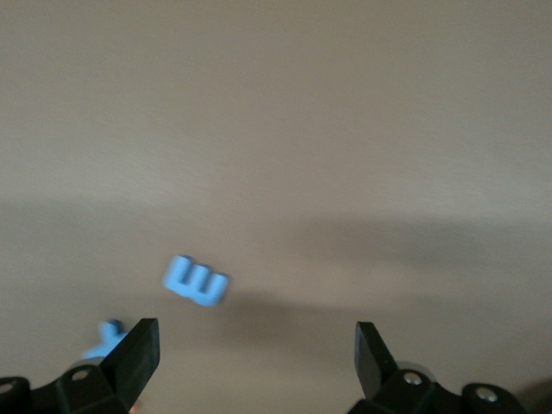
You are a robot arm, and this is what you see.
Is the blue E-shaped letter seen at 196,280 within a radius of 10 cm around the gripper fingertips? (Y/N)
Y

